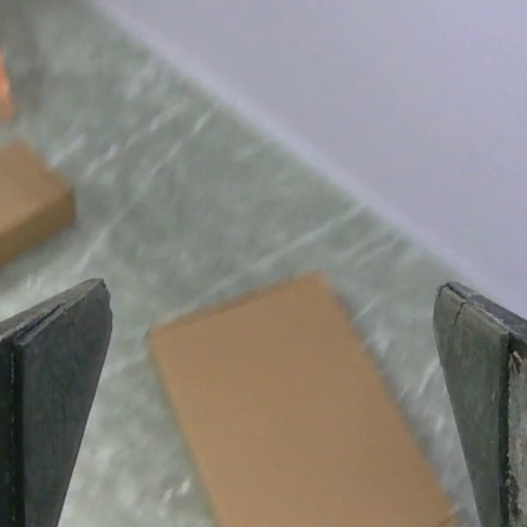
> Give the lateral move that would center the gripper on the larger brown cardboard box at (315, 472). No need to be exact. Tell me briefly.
My estimate is 2 centimeters to the right.
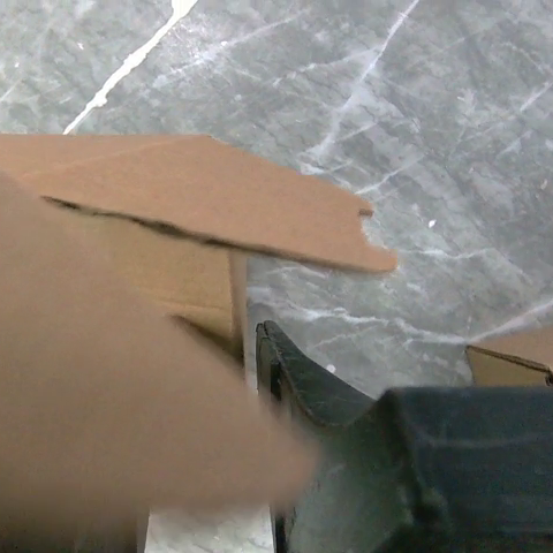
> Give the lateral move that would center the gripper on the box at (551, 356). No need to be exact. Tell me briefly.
My estimate is 10 centimeters to the right.
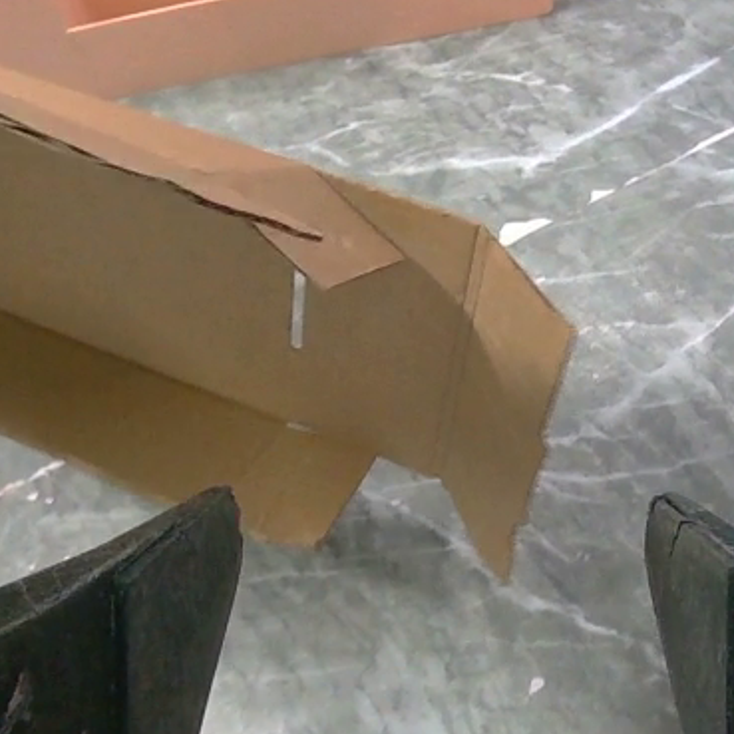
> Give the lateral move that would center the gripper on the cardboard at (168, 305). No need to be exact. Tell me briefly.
My estimate is 10 centimeters to the left.
